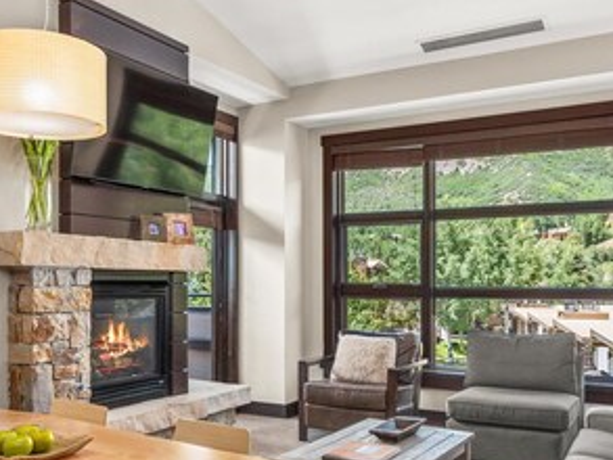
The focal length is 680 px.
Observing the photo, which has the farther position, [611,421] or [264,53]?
[264,53]

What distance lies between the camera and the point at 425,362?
573cm

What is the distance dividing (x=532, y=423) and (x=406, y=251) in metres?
2.17

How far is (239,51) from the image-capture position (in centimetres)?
563

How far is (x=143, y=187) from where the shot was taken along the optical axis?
15.1 ft

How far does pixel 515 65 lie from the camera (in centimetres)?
537

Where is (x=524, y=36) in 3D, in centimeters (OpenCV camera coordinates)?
(161, -143, 519)

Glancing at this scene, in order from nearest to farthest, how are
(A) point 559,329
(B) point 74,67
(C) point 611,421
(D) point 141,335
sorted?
(B) point 74,67 < (C) point 611,421 < (D) point 141,335 < (A) point 559,329

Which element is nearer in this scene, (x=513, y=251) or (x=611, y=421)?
(x=611, y=421)

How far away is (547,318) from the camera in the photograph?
221 inches

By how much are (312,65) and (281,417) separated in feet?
10.2

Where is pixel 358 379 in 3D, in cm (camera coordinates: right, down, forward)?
(42, 120, 543)

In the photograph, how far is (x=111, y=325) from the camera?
444 centimetres

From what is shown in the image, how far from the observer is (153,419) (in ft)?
14.0

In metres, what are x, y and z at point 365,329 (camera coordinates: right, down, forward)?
(0.55, 0.94, 6.39)

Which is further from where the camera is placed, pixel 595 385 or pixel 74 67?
pixel 595 385

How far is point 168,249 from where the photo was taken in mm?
4594

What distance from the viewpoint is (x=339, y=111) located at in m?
6.10

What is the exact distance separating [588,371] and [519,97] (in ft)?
7.45

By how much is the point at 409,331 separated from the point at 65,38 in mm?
4289

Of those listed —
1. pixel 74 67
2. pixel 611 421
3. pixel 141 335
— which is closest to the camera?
pixel 74 67

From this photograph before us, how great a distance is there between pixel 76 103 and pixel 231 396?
3.20 meters

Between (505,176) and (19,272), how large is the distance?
3.96 meters
